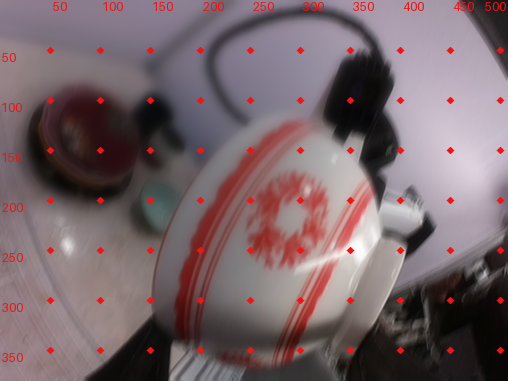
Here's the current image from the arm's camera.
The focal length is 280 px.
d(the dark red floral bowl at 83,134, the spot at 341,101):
0.403m
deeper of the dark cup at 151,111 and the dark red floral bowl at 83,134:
the dark cup
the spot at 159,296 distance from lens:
0.075m
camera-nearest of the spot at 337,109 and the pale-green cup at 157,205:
the spot at 337,109
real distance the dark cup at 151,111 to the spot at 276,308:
0.568m
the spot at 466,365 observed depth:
2.649m
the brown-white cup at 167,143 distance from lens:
0.561m
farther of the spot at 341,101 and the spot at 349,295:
the spot at 341,101
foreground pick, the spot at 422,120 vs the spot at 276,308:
the spot at 276,308
